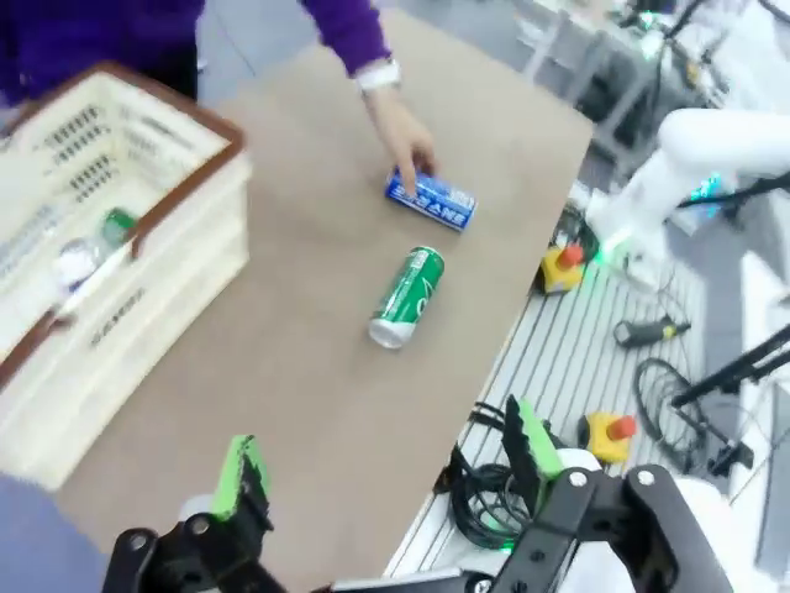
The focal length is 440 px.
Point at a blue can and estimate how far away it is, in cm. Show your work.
Location: (431, 201)
Edge pixels: (389, 178), (472, 216)
Span in the image = √((472 - 389)² + (216 - 178)²) = 91 px
Physical span ≈ 13.5 cm
Distance from the camera = focal length · physical span / span in the image = 440 · 13.5 / 91 = 65.3 cm
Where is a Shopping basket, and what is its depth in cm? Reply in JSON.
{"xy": [187, 236], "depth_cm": 36.0}
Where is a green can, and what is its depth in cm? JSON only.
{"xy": [407, 298], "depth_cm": 53.3}
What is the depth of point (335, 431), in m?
0.48
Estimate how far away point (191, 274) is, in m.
0.41
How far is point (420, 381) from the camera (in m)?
0.54
